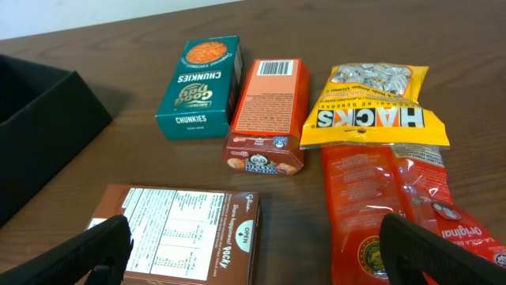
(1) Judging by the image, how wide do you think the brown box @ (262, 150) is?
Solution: ~7 cm
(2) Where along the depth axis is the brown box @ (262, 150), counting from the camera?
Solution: ~23 cm
